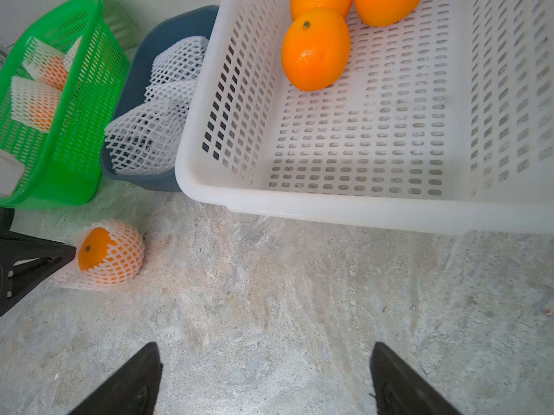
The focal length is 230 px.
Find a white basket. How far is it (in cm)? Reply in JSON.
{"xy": [450, 139], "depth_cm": 22.2}
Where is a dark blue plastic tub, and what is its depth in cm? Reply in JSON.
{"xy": [194, 23], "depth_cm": 34.4}
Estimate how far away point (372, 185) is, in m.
0.239
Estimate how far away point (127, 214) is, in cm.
36.9
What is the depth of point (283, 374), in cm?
22.7
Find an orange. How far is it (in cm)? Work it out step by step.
Pixel: (317, 39)
Opposite edges: (282, 49), (350, 49)
Apparent size = 350 - 282 = 68 px
Real size: about 7.4 cm
Distance from the camera = focal length * real size / apparent size = 230 * 7.4 / 68 = 25.0 cm
